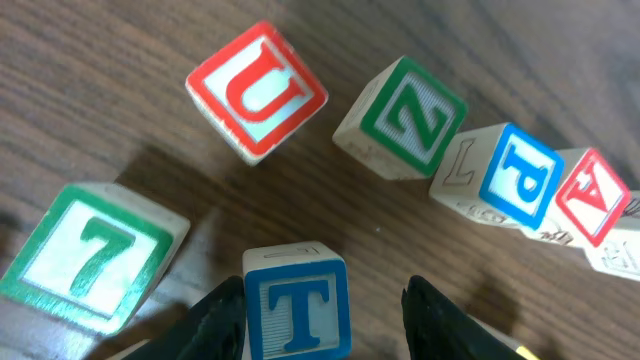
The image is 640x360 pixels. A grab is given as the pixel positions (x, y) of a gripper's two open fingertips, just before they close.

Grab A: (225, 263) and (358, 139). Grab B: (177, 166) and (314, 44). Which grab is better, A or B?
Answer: B

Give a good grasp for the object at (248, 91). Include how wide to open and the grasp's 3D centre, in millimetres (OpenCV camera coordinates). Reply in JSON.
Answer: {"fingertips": [[195, 157], [311, 63]], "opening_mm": 54, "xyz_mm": [-23, -25, 115]}

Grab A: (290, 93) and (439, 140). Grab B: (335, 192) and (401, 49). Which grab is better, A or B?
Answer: B

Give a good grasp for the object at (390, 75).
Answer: [[340, 199], [427, 66]]

